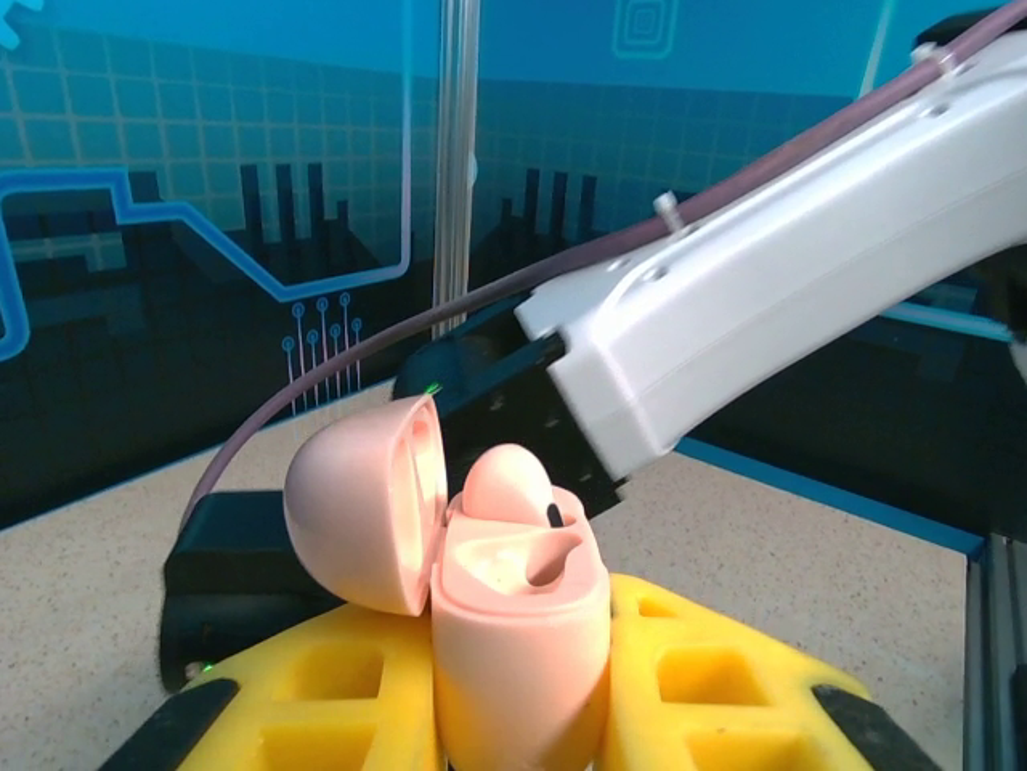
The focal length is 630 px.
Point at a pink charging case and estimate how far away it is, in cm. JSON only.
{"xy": [514, 627], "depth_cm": 6.1}
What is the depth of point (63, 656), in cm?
42.4
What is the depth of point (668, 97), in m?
0.712
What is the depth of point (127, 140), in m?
0.562
